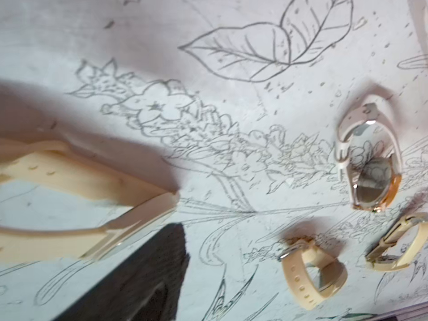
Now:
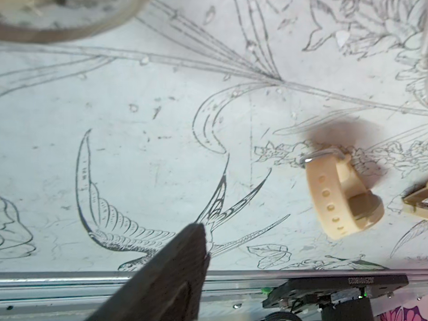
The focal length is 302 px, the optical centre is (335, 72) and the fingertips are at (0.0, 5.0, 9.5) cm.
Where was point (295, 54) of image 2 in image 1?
[262, 197]
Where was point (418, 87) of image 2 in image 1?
[348, 189]
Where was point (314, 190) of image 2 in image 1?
[289, 278]
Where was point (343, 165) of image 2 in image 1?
[309, 251]
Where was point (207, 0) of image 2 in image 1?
[206, 189]
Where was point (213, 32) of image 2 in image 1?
[210, 201]
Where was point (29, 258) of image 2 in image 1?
out of view
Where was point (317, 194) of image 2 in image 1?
[291, 281]
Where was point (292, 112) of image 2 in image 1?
[266, 226]
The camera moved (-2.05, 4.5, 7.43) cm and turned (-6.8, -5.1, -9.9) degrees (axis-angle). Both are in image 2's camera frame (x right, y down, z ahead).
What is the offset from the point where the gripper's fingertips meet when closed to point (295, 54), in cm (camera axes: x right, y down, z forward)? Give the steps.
In image 1: (262, 197)
Lens distortion: small, but non-square pixels can throw off triangulation
Depth ≈ 10.7 cm
Right of the camera = (x − centre x) × depth ÷ focal length = (295 − 335) × 10.7 ÷ 302 = -1.4 cm
Down from the camera = (y − centre y) × depth ÷ focal length = (54 − 72) × 10.7 ÷ 302 = -0.6 cm
Offset = (right, down, depth) − fingertips = (-1.4, -0.6, 10.7) − (0.0, 5.0, 9.5) = (-1.4, -5.6, 1.2) cm
If I closed now, would that point be between the fingertips? no
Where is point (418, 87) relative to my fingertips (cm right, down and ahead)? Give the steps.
In image 1: (348, 189)
Lens distortion: small, but non-square pixels can throw off triangulation
Depth ≈ 13.4 cm
Right of the camera = (x − centre x) × depth ÷ focal length = (418 − 335) × 13.4 ÷ 302 = 3.7 cm
Down from the camera = (y − centre y) × depth ÷ focal length = (87 − 72) × 13.4 ÷ 302 = 0.7 cm
Offset = (right, down, depth) − fingertips = (3.7, 0.7, 13.4) − (0.0, 5.0, 9.5) = (3.7, -4.3, 3.9) cm
If I closed now, would that point be between the fingertips? no
